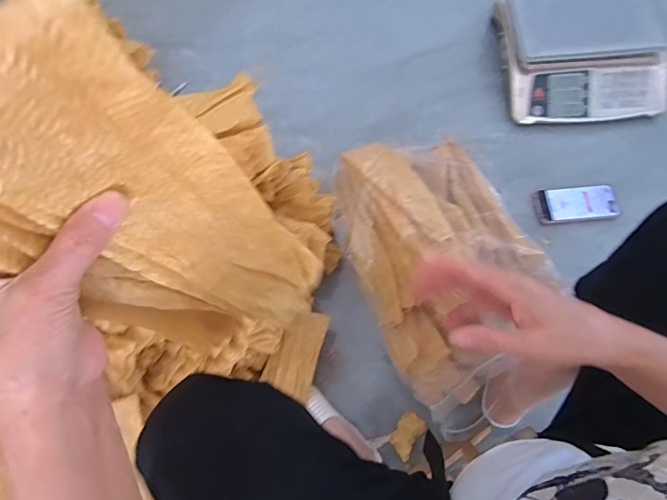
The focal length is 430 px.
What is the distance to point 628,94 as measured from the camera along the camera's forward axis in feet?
2.907

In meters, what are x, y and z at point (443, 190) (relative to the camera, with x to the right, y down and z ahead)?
(0.195, -0.105, 0.750)

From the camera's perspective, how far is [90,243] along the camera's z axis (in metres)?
0.211

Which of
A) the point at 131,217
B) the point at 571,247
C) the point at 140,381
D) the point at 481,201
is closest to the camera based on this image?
the point at 131,217

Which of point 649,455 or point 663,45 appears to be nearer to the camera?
point 649,455

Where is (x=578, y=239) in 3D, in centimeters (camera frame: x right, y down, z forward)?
(48.8, -2.2, 83.4)

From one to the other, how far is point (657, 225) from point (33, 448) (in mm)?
602

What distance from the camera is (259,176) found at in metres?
0.707

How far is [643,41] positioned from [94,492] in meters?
1.167

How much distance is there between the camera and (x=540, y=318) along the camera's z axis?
309 mm

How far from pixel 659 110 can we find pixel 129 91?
1087mm

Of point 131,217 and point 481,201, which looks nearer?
point 131,217

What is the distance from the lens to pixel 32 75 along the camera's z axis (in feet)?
0.494

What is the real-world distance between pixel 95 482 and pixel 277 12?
3.725ft

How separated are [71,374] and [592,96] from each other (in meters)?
1.035

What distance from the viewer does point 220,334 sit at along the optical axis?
0.415 meters

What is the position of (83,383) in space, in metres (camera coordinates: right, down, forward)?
(-0.131, 0.070, 0.234)

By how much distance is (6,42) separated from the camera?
5.45 inches

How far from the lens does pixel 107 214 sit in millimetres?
213

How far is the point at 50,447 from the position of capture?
0.710 ft

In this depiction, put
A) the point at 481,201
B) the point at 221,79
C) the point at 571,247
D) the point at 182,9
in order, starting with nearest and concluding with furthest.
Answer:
the point at 481,201, the point at 571,247, the point at 221,79, the point at 182,9

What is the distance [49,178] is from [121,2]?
121.5 centimetres

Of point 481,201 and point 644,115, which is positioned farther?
point 644,115
